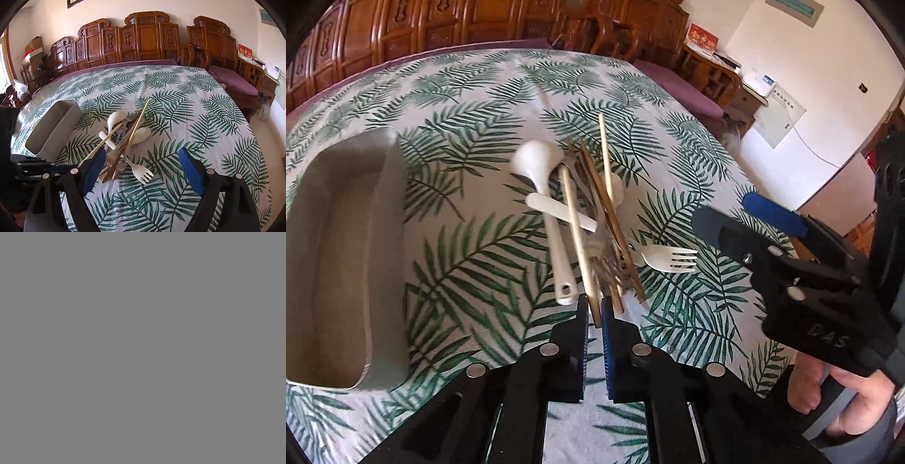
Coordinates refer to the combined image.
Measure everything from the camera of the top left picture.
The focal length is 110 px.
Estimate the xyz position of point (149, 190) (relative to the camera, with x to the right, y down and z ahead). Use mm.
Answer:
(12, 114, 153)

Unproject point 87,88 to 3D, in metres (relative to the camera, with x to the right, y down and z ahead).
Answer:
(-0.257, -0.153, 0.456)

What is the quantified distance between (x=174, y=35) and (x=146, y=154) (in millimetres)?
1273

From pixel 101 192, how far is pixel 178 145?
0.175m

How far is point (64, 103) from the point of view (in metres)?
0.303

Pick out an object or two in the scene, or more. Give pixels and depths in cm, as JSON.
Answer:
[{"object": "leaf-print cloth", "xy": [179, 107], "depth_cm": 29.7}, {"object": "fork", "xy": [141, 172], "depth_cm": 17.0}]

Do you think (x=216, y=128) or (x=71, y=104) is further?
(x=71, y=104)

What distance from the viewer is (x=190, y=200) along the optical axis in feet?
0.427

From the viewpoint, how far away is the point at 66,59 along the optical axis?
118.9cm

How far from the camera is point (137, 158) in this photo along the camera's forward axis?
200 mm

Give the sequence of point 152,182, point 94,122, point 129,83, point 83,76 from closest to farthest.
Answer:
point 152,182 → point 94,122 → point 129,83 → point 83,76

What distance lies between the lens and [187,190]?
144 millimetres

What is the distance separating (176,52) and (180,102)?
1029 mm

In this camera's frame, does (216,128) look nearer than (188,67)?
Yes

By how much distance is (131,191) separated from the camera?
0.153 meters

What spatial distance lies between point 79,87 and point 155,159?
1.692 feet

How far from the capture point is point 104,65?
3.749 ft

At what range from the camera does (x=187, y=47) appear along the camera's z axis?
61.5 cm
